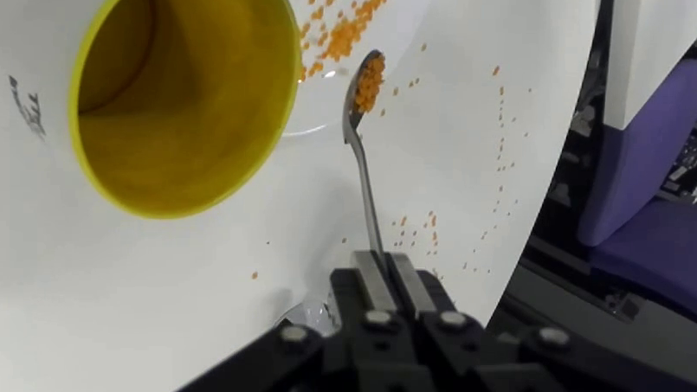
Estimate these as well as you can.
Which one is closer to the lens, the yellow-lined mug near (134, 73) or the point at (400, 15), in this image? the yellow-lined mug near (134, 73)
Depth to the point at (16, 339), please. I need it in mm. 269mm
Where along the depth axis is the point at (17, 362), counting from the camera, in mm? 275mm
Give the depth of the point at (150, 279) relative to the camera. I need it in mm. 320mm
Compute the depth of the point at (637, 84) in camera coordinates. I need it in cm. 72.3cm
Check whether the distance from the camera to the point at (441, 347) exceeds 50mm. yes
